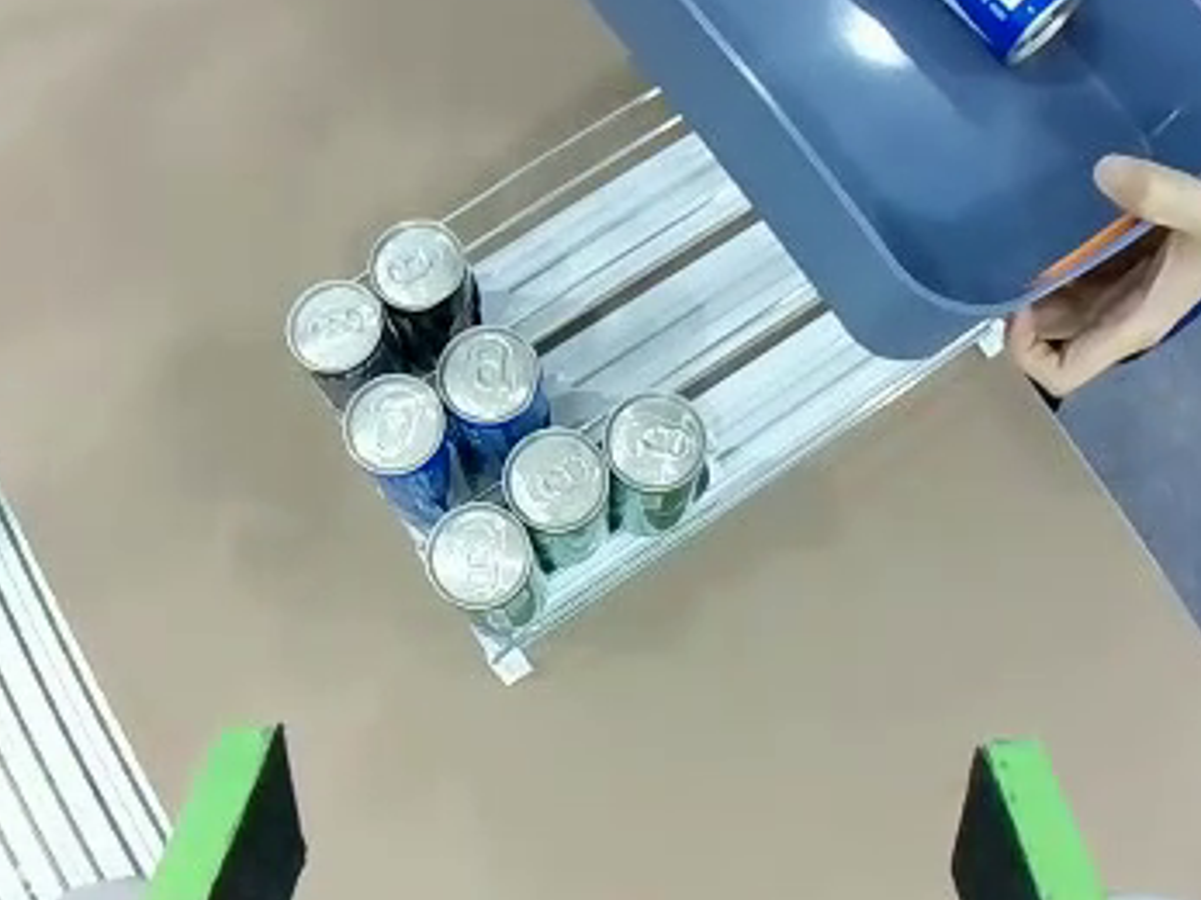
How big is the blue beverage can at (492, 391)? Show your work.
Physical span ≈ 6.4 cm
Edge pixels: (474, 331), (511, 450)
Apparent span = √((511 - 474)² + (450 - 331)²) = 125 px
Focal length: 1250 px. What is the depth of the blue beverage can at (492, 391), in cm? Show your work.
Depth = focal length · physical span / apparent span = 1250 · 6.4 / 125 = 64.0 cm
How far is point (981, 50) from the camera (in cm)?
53.9
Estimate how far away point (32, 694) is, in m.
0.85
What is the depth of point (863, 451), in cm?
75.2
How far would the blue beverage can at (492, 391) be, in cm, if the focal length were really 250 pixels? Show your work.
Depth = focal length · physical span / apparent span = 250 · 6.4 / 125 = 12.8 cm
